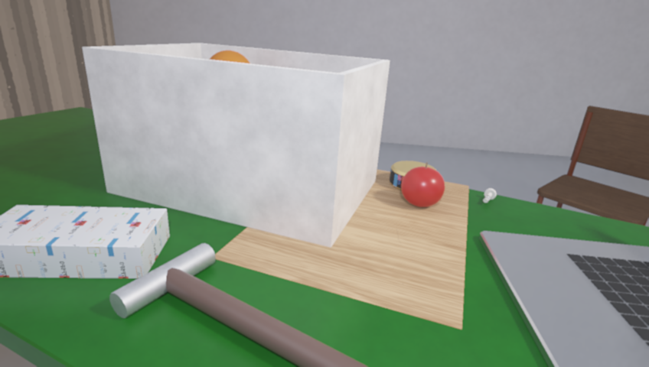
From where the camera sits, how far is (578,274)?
459mm

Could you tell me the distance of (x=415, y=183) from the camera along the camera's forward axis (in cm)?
60.5

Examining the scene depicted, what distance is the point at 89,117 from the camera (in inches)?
40.65

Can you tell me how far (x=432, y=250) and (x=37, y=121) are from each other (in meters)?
1.01

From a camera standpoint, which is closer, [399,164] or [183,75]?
[183,75]

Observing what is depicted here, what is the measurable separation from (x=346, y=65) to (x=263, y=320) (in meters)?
0.47

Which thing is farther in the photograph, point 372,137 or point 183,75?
point 372,137

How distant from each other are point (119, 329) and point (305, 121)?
284 millimetres

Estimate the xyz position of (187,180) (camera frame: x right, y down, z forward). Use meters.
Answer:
(-0.195, -0.004, 0.549)

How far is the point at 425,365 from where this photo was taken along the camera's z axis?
1.103 ft

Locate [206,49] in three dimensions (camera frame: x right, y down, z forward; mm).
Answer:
(-230, -261, 748)

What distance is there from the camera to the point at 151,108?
526mm

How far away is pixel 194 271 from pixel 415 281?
0.821ft

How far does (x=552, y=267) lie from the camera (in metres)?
0.47

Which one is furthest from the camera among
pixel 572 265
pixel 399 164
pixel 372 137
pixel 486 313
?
pixel 399 164

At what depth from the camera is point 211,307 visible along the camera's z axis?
0.36 meters

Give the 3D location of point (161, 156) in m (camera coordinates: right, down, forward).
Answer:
(-0.234, -0.039, 0.550)

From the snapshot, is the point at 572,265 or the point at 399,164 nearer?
the point at 572,265

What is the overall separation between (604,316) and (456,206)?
28.2cm

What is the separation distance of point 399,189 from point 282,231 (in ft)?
0.87

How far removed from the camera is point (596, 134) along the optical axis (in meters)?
2.03

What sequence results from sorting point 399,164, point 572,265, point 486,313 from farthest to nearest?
point 399,164, point 572,265, point 486,313

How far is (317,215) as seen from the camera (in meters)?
0.49
